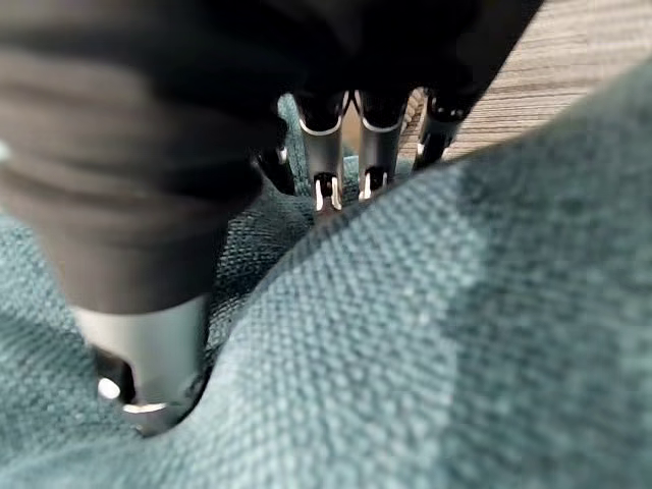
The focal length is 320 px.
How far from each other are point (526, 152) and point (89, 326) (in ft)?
0.328

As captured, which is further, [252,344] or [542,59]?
[542,59]

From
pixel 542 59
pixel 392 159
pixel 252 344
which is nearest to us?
pixel 252 344

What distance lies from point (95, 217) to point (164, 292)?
2.0 cm

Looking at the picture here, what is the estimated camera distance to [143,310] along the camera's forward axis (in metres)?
0.067

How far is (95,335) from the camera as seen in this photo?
0.233 ft

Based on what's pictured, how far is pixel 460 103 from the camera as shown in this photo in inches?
3.81

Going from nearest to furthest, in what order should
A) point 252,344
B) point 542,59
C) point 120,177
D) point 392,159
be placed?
point 120,177
point 252,344
point 392,159
point 542,59

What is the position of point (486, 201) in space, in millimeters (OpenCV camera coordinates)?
(35, -12, 65)

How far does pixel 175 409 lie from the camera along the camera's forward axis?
3.29 inches

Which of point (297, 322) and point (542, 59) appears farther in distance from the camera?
point (542, 59)

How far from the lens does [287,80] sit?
2.25 inches

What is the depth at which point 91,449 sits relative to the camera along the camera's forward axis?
0.076m

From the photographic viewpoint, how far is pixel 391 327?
60mm

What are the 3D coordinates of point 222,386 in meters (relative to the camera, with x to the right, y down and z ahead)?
(-0.020, 0.029, 0.074)

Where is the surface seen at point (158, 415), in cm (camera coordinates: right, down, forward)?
(-3.9, 3.9, 8.2)

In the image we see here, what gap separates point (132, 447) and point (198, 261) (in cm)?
4.8

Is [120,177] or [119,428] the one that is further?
[119,428]

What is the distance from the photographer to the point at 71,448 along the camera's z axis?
78 millimetres

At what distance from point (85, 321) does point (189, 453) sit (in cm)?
3.6

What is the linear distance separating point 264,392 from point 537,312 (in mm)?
51

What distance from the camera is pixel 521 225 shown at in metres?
0.060

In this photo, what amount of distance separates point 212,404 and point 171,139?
0.184 feet
